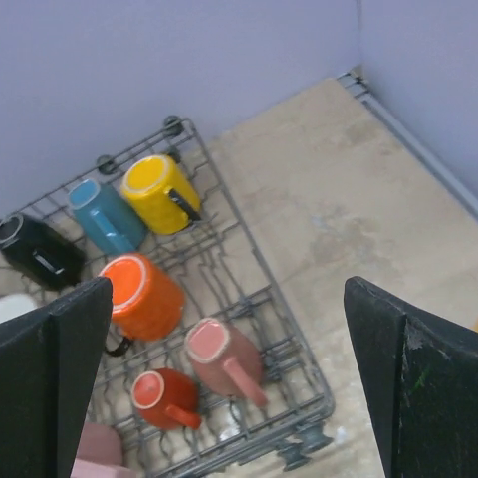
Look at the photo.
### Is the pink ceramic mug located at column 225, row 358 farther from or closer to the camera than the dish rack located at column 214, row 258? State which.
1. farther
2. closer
2.

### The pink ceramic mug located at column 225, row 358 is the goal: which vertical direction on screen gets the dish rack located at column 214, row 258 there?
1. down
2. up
1.

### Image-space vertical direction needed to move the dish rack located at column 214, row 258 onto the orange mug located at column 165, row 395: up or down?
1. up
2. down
2.

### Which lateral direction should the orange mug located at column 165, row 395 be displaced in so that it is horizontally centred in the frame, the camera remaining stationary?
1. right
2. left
1.

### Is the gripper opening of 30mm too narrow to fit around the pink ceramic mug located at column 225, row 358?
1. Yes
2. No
1.

